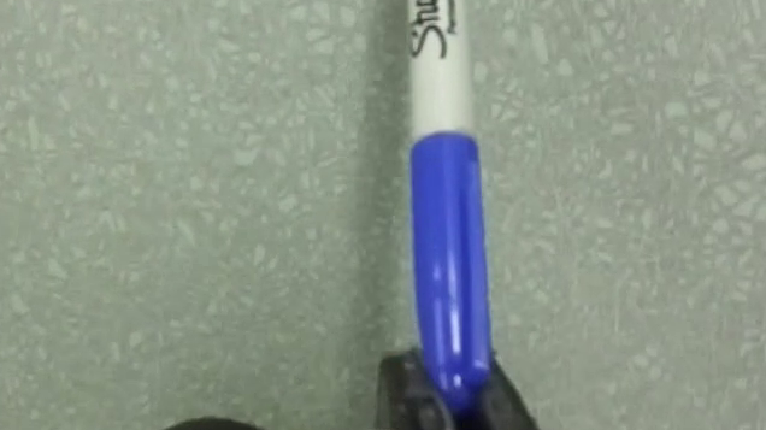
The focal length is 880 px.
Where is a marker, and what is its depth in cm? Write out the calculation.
Location: (443, 149)
Edge pixels: (411, 143), (473, 138)
Size in pixels = √((473 - 411)² + (143 - 138)²) = 62 px
Real size ≈ 1.2 cm
Depth = focal length · real size / size in pixels = 880 · 1.2 / 62 = 17.0 cm
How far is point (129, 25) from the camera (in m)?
0.257
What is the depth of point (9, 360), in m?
0.314
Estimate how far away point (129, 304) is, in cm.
29.0
